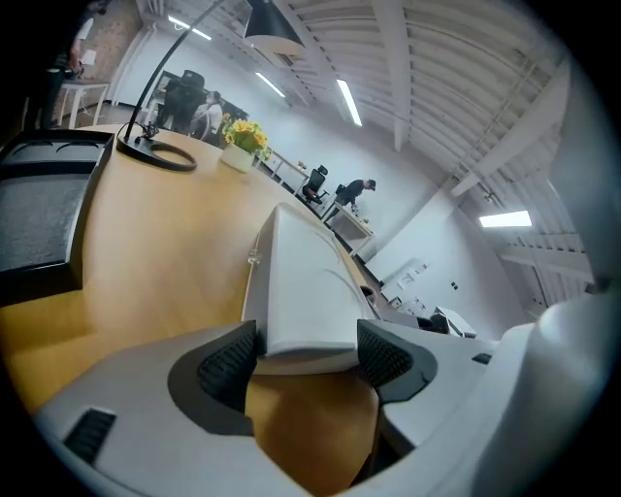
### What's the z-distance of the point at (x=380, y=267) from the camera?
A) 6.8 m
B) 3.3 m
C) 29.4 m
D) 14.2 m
B

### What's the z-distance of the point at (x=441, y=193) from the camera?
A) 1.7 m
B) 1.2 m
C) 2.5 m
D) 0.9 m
C

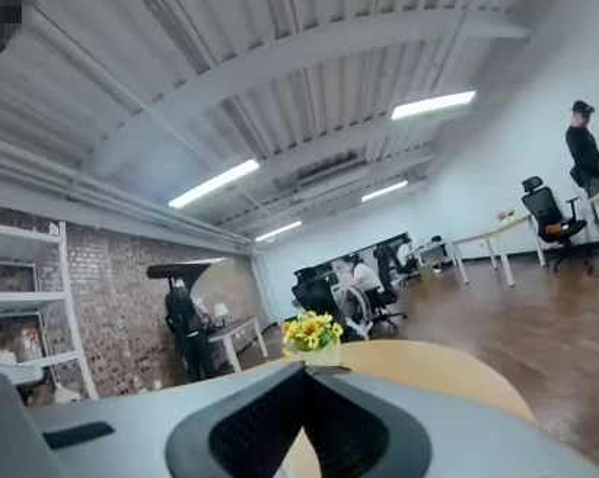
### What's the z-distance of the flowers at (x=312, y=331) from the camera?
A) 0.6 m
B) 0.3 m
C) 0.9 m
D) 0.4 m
A

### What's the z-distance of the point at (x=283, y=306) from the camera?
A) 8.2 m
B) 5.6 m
B

